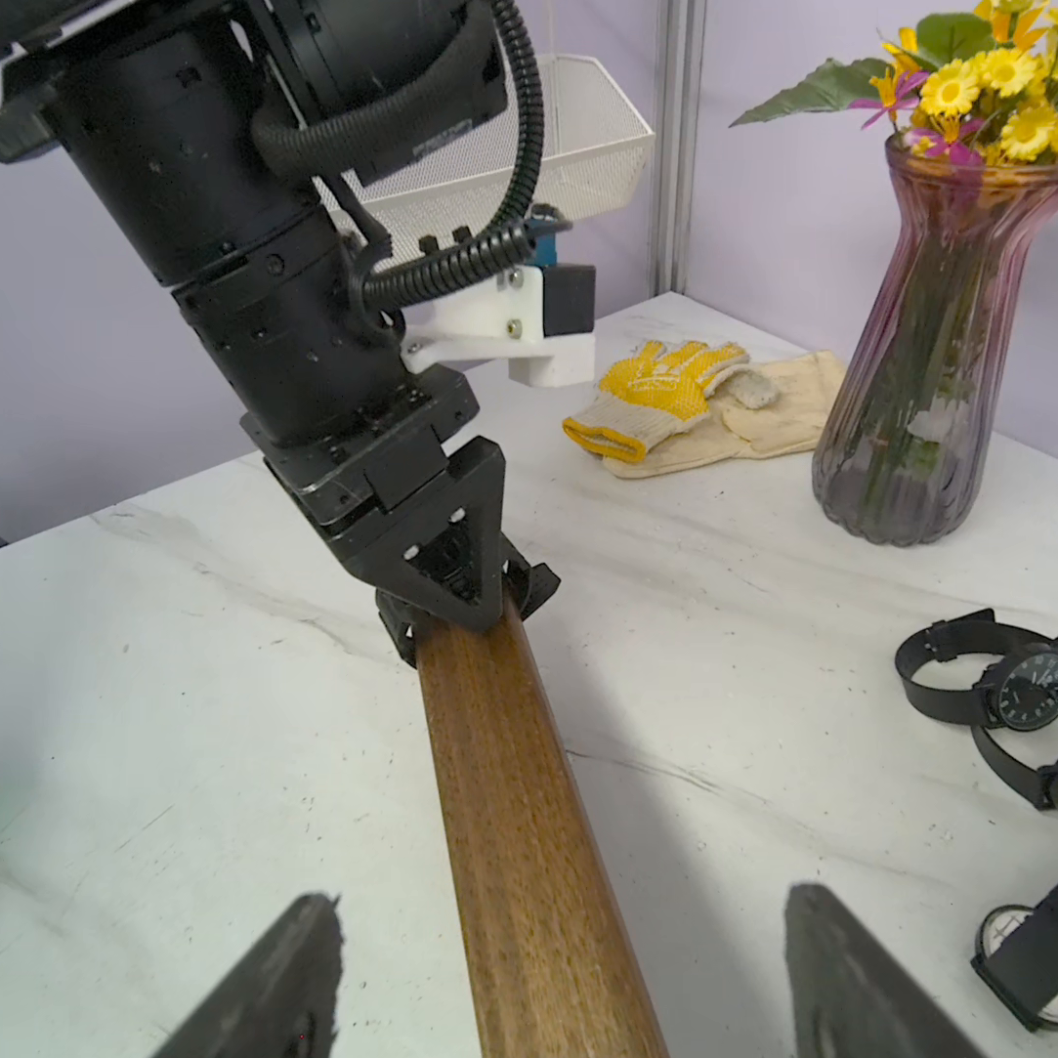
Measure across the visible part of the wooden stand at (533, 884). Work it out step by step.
Actual span ~ 4.6 cm
Edge pixels: (458, 897), (604, 872)
Span in pixels = sqrt((604 - 458)**2 + (897 - 872)**2) = 148 px
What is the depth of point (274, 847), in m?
0.315
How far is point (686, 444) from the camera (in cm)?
52.1
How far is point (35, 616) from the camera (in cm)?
44.1
